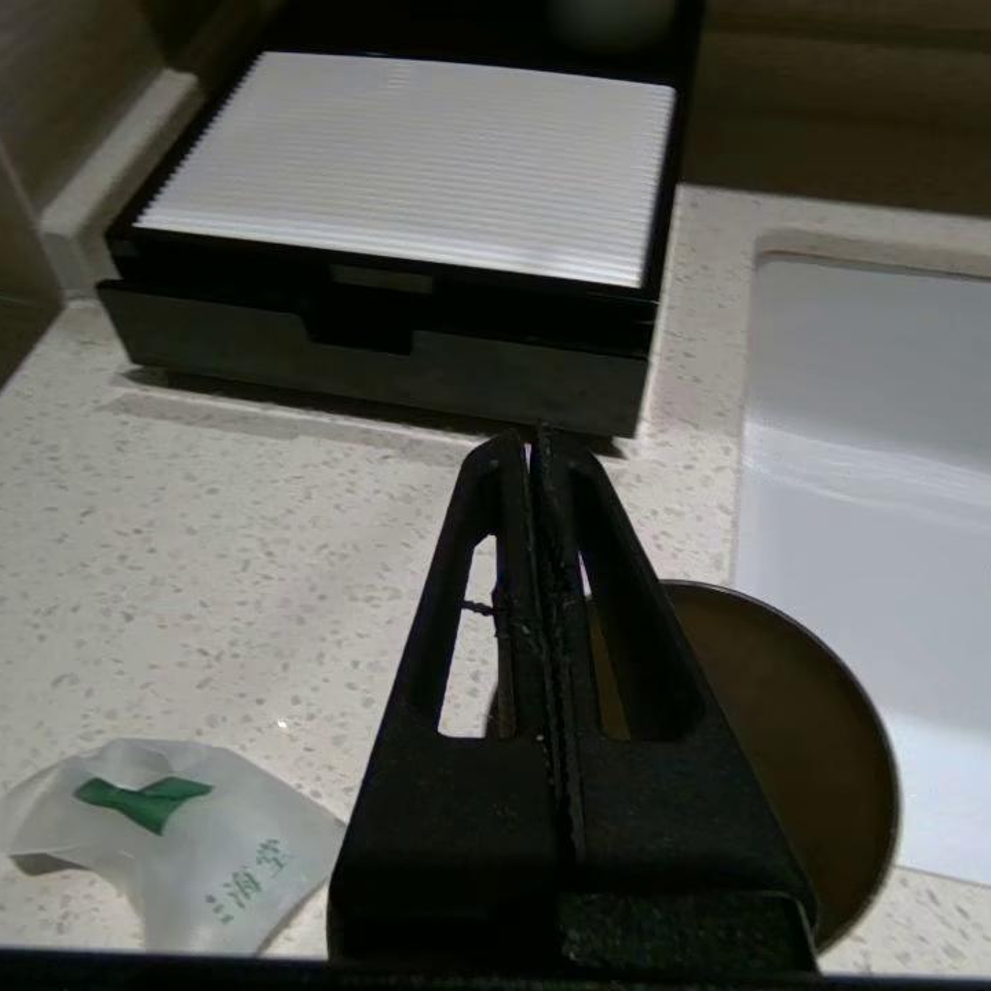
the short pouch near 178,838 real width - 0.05 metres
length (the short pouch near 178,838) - 0.08 metres
